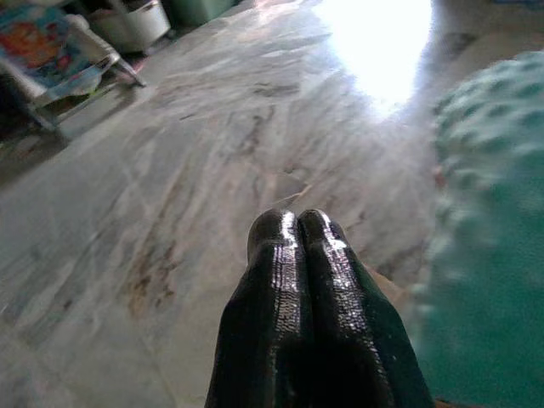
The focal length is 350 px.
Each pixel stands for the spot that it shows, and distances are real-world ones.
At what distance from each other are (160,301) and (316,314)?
2.493 ft

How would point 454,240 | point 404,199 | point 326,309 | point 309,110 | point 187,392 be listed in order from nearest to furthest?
point 326,309
point 454,240
point 187,392
point 404,199
point 309,110

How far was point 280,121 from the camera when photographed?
42.27 inches

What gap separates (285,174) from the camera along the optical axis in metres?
0.898

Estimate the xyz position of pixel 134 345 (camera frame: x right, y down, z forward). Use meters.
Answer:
(-0.284, 0.288, 0.700)

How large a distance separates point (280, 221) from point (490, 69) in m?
0.205

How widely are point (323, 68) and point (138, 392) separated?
43.53 inches

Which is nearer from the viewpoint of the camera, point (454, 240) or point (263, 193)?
point (454, 240)

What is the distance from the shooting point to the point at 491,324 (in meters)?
0.128

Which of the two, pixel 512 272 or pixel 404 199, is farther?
pixel 404 199

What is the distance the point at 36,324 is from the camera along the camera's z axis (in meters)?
0.813

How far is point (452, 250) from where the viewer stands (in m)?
0.148

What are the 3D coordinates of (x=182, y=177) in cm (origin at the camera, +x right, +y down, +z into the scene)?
(-27.2, -8.0, 102.3)

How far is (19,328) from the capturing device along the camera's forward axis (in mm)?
819

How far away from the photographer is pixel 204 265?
2.558ft

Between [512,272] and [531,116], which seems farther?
[531,116]

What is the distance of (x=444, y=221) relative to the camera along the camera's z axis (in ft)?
0.529

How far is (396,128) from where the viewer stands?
89.4 cm

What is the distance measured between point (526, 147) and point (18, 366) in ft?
3.232

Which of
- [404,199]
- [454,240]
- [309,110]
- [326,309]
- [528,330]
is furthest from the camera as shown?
[309,110]

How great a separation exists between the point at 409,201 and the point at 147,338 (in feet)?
2.015

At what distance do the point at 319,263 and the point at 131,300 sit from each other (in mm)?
805

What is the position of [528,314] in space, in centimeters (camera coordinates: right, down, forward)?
(9.1, 3.9, 12.2)
